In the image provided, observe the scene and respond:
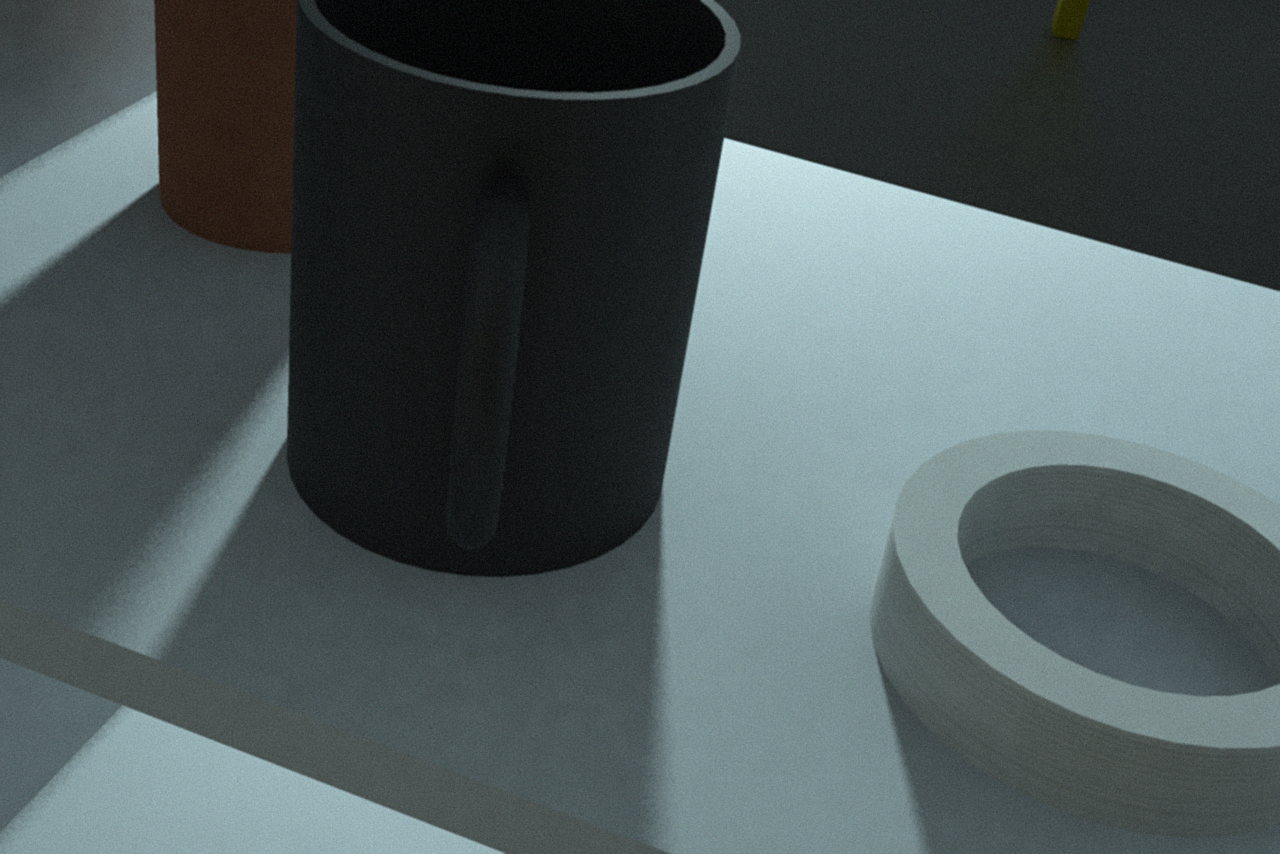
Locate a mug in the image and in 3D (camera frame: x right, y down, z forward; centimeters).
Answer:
(586,272), at (-1.0, -3.0, 31.9)

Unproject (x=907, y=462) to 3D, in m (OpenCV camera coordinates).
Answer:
(0.067, 0.009, 0.416)

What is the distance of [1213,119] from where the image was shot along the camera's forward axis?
10.395 ft

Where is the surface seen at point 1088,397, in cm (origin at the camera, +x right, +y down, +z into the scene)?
(12.2, -0.8, 45.5)

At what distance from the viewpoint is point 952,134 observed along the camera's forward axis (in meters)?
2.931

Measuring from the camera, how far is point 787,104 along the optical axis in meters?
2.942

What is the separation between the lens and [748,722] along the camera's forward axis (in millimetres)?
330

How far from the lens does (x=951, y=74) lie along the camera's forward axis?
3177 millimetres

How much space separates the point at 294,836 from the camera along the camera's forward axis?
0.601m

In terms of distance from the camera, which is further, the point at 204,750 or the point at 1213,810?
the point at 204,750

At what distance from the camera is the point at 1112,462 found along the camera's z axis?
15.09 inches

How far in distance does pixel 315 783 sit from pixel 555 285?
360 mm

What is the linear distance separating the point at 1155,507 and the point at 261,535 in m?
0.202

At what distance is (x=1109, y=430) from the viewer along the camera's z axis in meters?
0.442

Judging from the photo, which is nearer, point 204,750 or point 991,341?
point 991,341

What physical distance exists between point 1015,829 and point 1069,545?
0.096 metres

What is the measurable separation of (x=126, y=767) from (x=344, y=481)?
315mm

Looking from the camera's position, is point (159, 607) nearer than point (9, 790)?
Yes
